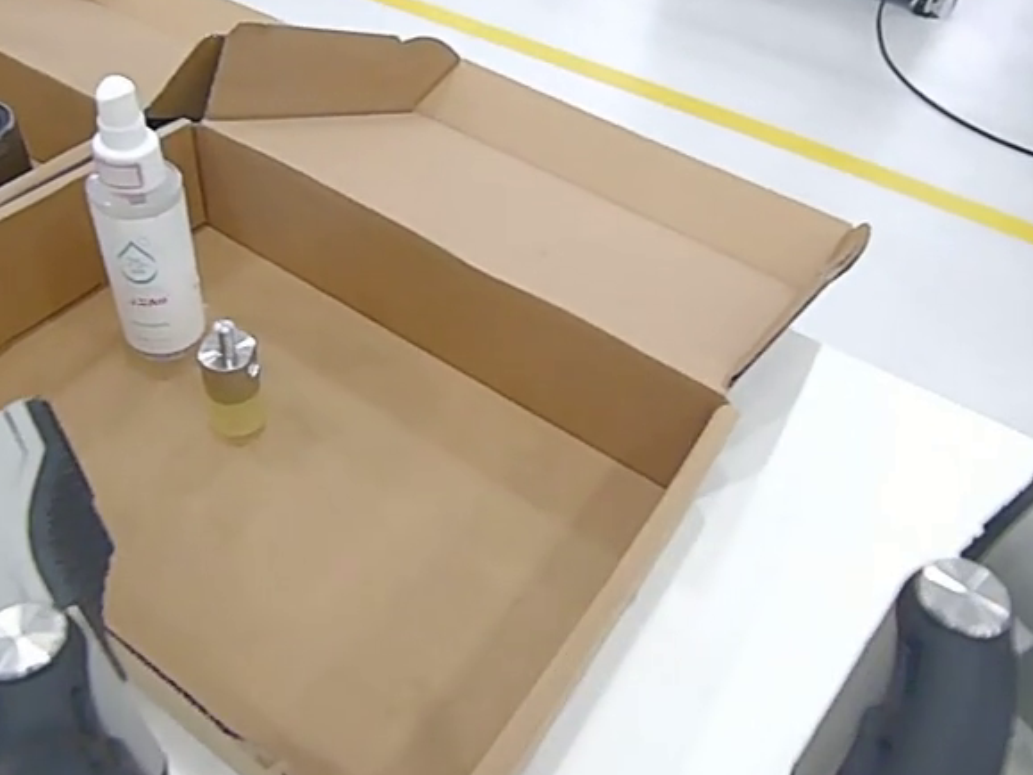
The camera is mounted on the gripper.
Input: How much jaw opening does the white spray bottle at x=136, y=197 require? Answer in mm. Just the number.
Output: 38
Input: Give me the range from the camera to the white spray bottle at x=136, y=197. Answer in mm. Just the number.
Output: 363
